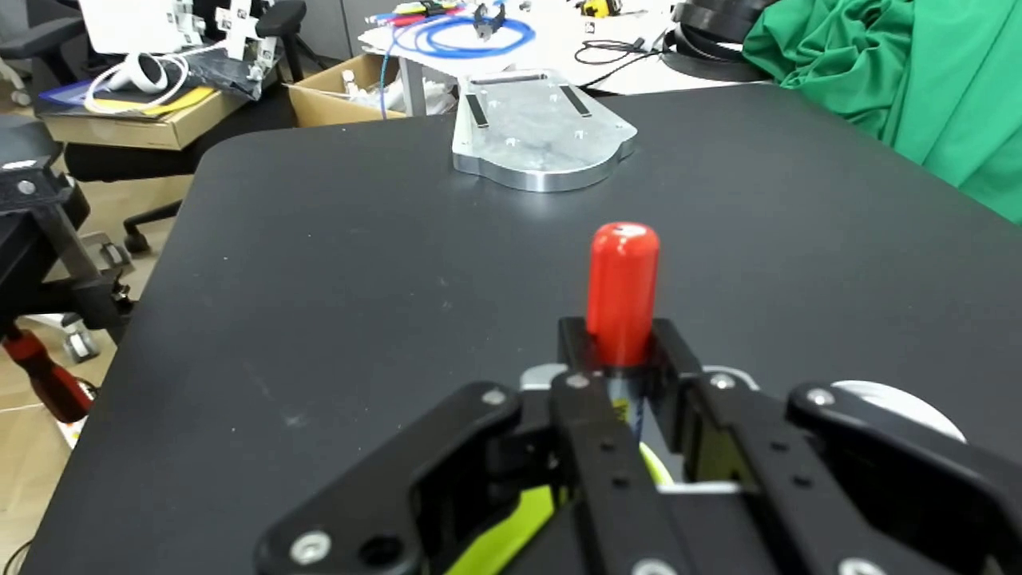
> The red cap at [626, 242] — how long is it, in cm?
4.0cm.
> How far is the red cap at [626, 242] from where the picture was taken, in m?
0.157m.
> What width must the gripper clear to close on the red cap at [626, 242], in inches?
0.7in.
